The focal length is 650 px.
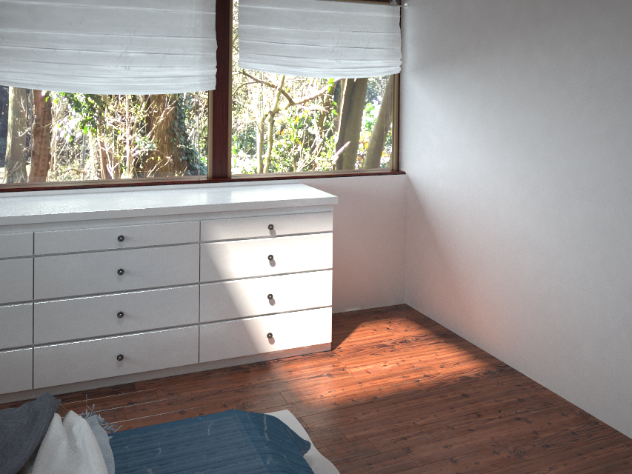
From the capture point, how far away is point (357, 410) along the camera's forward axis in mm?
3205

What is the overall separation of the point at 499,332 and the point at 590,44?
1.67 m

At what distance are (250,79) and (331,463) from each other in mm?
2325

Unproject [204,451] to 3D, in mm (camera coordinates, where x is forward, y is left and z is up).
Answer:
(2288, 357, -676)

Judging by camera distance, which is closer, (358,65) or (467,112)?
(467,112)

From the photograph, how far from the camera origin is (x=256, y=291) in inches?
142

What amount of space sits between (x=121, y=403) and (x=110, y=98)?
1.67 meters

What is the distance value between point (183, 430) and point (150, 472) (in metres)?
0.25

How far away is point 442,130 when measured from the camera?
4032 mm

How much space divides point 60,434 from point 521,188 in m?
2.39

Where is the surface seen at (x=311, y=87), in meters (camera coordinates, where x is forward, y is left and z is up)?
(4.23, 0.03, 0.99)

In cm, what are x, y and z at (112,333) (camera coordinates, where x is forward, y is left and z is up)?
(336, 100, -46)

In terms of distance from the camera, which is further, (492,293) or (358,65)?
(358,65)

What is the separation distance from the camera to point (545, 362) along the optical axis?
3.41m

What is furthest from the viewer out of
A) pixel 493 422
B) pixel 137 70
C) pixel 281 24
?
pixel 281 24

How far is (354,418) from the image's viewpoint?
10.3 feet

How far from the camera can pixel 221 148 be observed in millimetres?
4083

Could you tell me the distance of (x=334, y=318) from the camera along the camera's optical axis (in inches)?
173

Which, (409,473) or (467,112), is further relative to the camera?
(467,112)

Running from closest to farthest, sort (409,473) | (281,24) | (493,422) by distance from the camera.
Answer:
(409,473) → (493,422) → (281,24)

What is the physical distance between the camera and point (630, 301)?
2850 mm

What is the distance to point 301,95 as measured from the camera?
4.22 metres

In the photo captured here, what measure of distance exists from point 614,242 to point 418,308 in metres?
1.82
